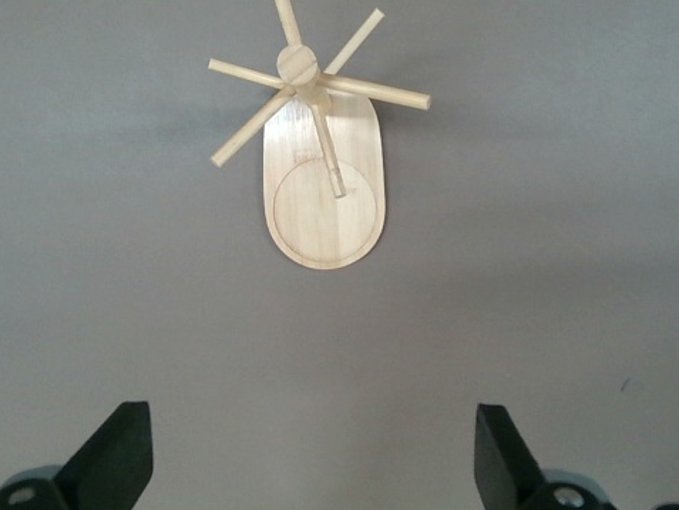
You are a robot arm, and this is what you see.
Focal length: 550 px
1. What's the camera depth reading for point (301, 163)? Tell me briefly.
62 centimeters from the camera.
2. Where along the depth axis is point (437, 297), counting from the camera? Tell me briefly.
Roughly 66 centimeters.
3. From the camera's point of view, is point (511, 433) or point (483, 126) farther away? Tell me briefly.
Probably point (483, 126).
4. Distance of point (369, 351) from camera < 120 centimeters? Write 1 for yes and 0 for no.
1
5. Along the viewing direction, how far away is point (339, 396)? Tell me briefly.
It's about 69 centimeters away.
